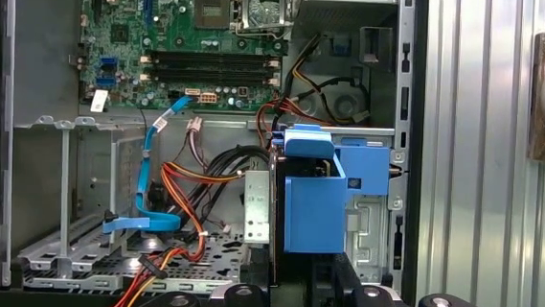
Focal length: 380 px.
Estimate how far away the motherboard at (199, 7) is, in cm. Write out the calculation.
Real size ~ 23.3 cm
Edge pixels: (82, 3), (278, 11)
Size in pixels = sqrt((278 - 82)**2 + (11 - 3)**2) = 196 px
Depth = focal length * real size / size in pixels = 380 * 23.3 / 196 = 45.2 cm
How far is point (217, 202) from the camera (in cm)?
46.4
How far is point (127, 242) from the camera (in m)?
0.40
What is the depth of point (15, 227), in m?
0.32
